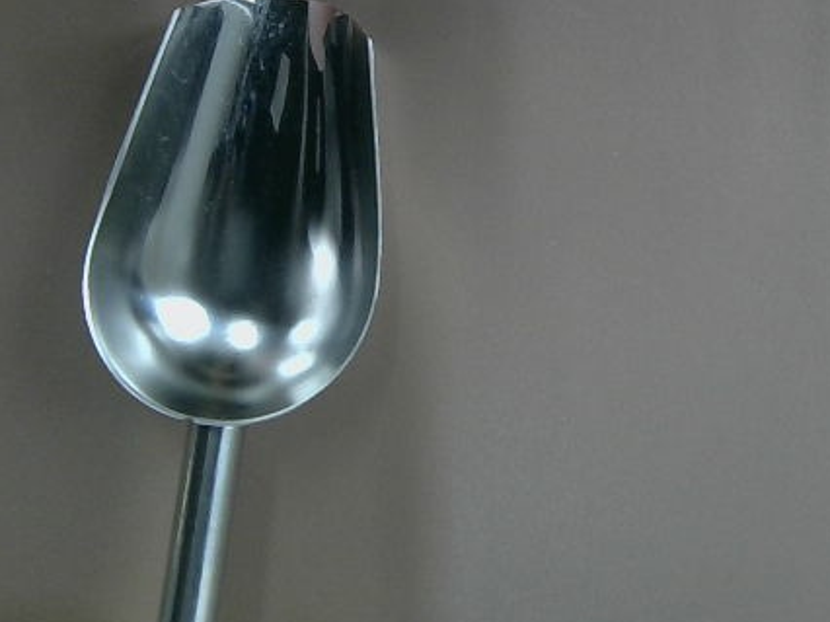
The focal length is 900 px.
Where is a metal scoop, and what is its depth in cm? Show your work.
Position in the image: (234, 242)
Edge pixels: (92, 331), (363, 331)
Size in the image = 363 - 92 = 271 px
Actual size ≈ 8.8 cm
Depth = focal length × actual size / size in the image = 900 × 8.8 / 271 = 29.2 cm
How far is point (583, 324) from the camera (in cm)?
33.4
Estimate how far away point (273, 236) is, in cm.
30.3
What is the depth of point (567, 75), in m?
0.325
